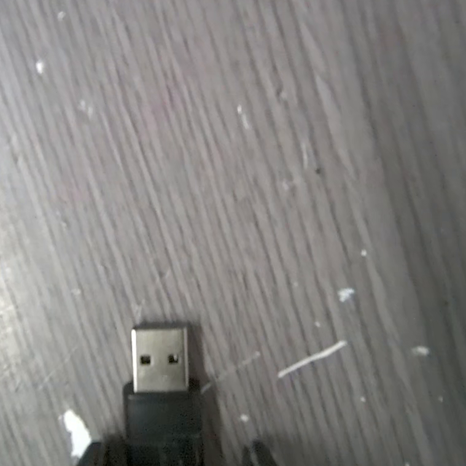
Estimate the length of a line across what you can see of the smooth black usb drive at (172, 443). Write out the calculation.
Actual size ≈ 1.5 cm
Edges: (126, 445), (202, 442)
Size in pixels = √((202 − 126)² + (445 − 442)²) = 76 px
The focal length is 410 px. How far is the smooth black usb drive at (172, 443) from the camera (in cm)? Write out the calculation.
Distance from the camera = focal length × actual size ÷ size in pixels = 410 × 1.5 ÷ 76 = 8.1 cm
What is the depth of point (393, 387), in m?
0.09
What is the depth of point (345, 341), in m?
0.09
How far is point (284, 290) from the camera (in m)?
0.09
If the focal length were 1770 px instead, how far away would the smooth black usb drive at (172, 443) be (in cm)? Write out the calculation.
Distance from the camera = focal length × actual size ÷ size in pixels = 1770 × 1.5 ÷ 76 = 34.9 cm
